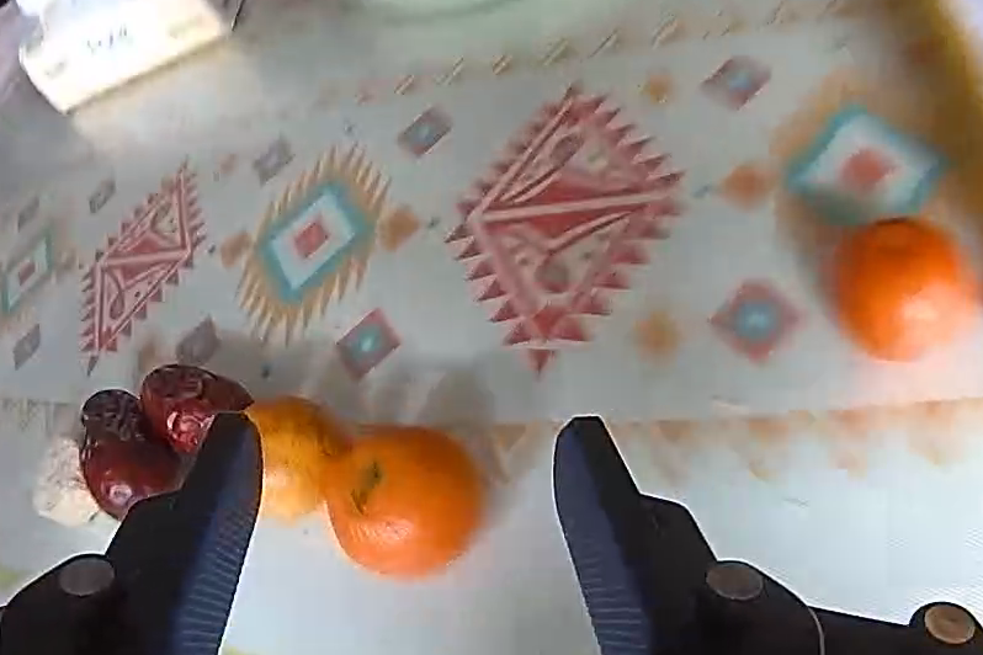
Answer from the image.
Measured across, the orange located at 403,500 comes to 4 cm.
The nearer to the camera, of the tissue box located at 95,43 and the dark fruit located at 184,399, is the dark fruit.
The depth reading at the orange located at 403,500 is 16 cm.
